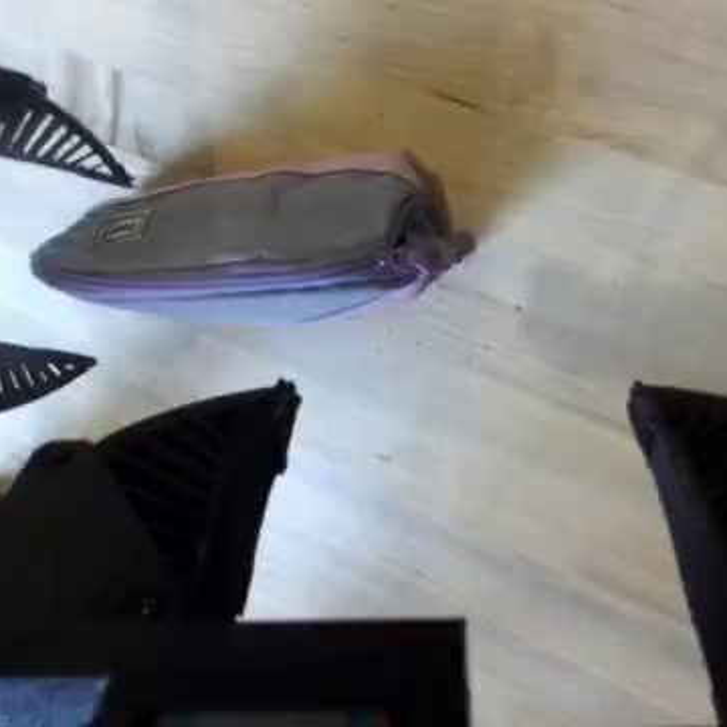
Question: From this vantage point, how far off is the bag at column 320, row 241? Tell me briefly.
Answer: The bag at column 320, row 241 sits 35.4cm from the camera.

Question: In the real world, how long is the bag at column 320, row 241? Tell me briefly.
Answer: Taking its longest dimension, the bag at column 320, row 241 measures about 21.6cm.

